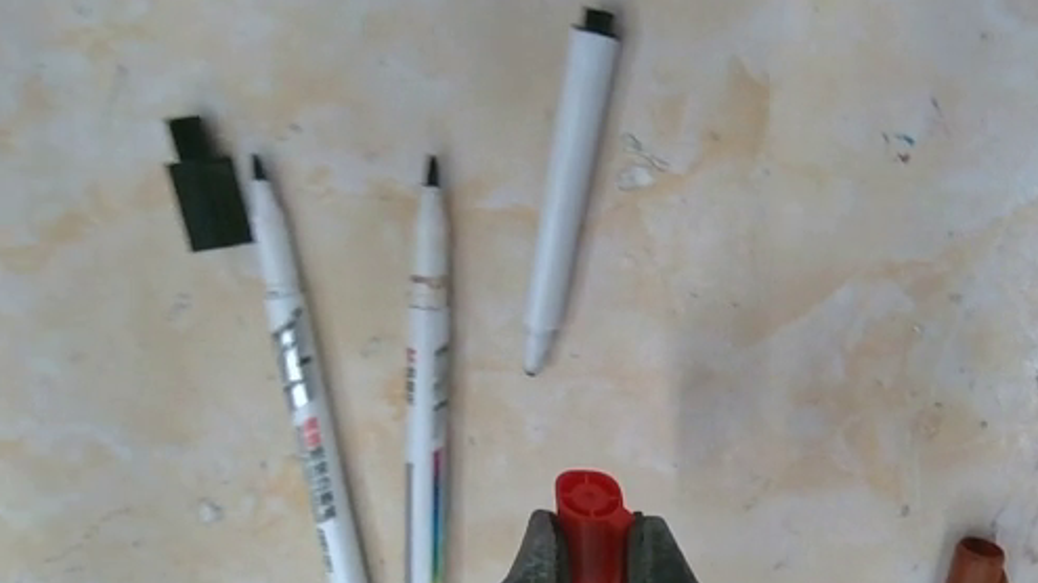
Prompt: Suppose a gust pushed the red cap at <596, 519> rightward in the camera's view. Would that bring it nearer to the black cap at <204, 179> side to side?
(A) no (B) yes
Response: (A)

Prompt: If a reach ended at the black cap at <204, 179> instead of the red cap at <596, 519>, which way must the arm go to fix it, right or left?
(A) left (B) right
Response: (B)

